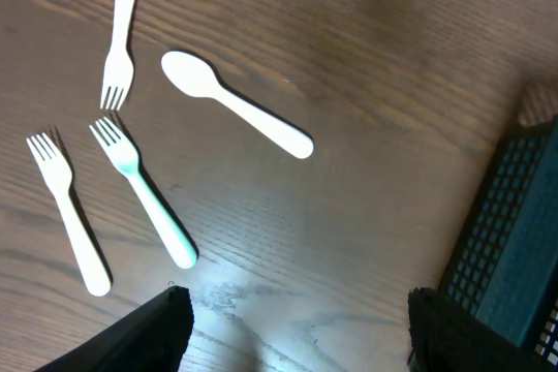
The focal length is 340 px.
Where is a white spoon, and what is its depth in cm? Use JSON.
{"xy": [239, 103], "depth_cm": 31.7}
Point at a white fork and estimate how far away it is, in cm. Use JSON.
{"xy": [67, 216], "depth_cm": 32.0}
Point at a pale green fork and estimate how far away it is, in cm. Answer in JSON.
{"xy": [146, 202], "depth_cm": 32.0}
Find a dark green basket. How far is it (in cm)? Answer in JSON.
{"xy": [543, 238], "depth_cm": 33.0}
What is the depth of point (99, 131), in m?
0.317
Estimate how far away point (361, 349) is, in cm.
34.2
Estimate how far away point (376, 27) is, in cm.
31.8
